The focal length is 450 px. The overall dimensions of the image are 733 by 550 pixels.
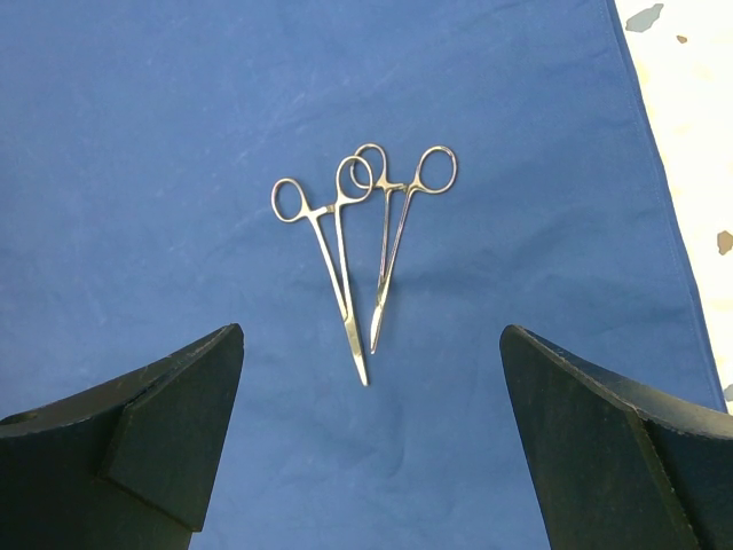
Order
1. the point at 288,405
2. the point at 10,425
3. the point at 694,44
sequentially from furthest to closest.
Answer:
the point at 288,405 > the point at 694,44 > the point at 10,425

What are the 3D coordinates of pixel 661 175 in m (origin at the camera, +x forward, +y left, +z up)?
(0.232, -0.149, 0.055)

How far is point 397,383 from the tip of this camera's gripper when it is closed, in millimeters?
133

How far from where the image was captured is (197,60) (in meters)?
0.309

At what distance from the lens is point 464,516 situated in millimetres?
266

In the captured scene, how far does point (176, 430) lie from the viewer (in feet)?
0.331

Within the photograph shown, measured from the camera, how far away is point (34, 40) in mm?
350

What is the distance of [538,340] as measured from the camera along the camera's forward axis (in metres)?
0.125

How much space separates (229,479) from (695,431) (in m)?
0.311

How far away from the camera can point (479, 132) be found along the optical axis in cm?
25.6

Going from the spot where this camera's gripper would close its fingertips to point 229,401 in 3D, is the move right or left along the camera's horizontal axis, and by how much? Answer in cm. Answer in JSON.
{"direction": "left", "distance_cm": 4.3}

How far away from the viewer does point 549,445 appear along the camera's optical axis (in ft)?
0.362

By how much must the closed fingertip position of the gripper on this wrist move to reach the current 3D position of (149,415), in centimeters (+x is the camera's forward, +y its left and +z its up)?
(-6.1, 4.3, -0.8)

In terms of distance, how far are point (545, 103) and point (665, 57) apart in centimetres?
6.3

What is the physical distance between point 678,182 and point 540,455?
192mm

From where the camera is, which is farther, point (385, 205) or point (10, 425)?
point (385, 205)

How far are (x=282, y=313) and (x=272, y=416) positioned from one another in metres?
0.070

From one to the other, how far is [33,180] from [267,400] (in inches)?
10.35

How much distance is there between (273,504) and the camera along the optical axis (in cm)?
30.2

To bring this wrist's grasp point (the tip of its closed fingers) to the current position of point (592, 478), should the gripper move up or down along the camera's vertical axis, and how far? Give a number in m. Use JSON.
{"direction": "down", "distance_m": 0.021}

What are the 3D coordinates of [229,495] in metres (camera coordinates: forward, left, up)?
(0.312, 0.102, -0.149)

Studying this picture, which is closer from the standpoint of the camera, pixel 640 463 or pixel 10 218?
pixel 640 463

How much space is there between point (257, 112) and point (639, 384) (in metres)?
0.278

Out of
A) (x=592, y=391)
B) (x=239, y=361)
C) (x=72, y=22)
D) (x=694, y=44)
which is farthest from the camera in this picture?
(x=72, y=22)

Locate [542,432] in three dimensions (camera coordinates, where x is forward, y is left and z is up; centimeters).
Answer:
(11.5, -4.3, -3.8)

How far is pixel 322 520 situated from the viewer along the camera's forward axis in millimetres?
292

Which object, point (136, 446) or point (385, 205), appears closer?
point (136, 446)
